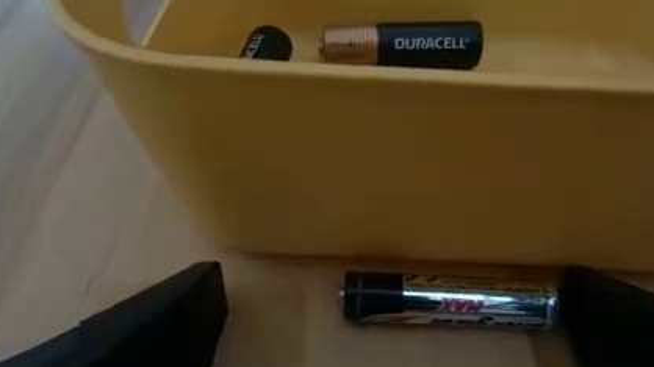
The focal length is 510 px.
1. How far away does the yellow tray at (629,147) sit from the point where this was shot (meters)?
0.071
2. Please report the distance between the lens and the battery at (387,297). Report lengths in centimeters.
9.8
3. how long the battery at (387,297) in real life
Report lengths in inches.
1.7
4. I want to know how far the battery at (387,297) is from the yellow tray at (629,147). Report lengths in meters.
0.050
